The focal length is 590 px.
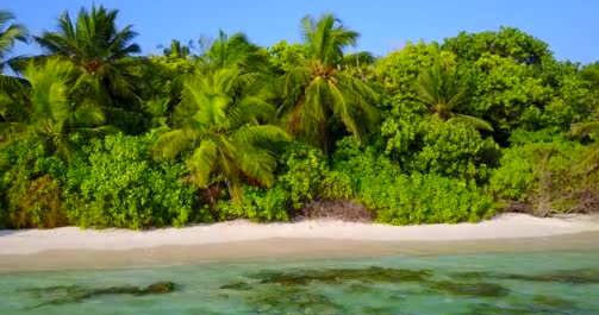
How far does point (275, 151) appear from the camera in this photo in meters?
16.7

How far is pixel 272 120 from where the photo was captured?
18.3m

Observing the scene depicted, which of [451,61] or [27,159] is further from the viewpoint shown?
[451,61]

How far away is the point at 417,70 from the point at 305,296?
54.1ft

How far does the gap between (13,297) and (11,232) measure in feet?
16.7

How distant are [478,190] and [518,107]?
25.1 ft

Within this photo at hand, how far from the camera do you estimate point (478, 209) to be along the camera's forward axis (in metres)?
16.9

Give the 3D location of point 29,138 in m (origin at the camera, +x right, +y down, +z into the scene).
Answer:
(-7.21, -0.51, 15.74)

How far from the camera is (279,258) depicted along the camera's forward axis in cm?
1323

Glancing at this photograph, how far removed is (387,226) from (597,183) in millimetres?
6808

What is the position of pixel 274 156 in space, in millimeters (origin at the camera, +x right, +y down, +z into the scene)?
(-700, -34, 16492)

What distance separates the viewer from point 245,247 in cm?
1405

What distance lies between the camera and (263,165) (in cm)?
1533

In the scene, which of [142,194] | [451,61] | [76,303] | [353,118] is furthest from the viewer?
[451,61]

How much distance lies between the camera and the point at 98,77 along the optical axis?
21.5m

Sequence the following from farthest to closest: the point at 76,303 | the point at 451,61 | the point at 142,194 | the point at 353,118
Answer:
the point at 451,61 > the point at 353,118 > the point at 142,194 > the point at 76,303

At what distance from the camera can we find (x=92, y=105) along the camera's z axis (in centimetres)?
1745

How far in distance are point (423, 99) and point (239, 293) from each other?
14.6 m

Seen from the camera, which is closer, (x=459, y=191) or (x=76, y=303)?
(x=76, y=303)

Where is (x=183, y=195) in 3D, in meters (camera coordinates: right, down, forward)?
(-3.00, 0.99, 15.33)

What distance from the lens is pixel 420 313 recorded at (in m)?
9.26

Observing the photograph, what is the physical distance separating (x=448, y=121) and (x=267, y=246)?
8.88m
